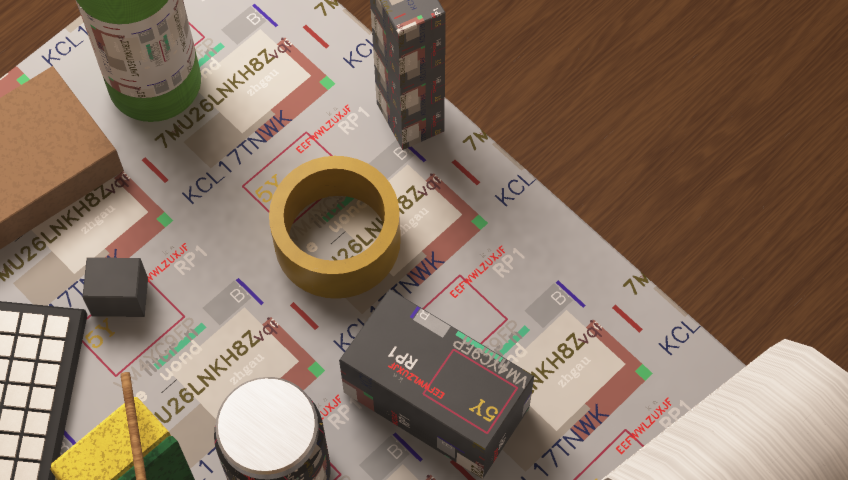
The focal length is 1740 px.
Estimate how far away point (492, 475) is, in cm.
127.3
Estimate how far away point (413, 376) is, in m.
1.228
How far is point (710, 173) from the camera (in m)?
2.417
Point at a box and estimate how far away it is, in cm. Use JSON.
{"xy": [410, 67], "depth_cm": 126.8}
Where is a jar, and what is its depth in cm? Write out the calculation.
Location: (271, 433)
Edges: (215, 428), (323, 428)
Apparent span = 323 - 215 = 108 px
Real span ≈ 7.3 cm
Distance = focal length * real span / apparent span = 1740 * 7.3 / 108 = 117.6 cm
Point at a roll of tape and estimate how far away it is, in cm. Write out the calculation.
Location: (324, 185)
Edges: (331, 156), (338, 298)
Apparent span = sqrt((338 - 331)^2 + (298 - 156)^2) = 142 px
Real span ≈ 10.8 cm
Distance = focal length * real span / apparent span = 1740 * 10.8 / 142 = 132.3 cm
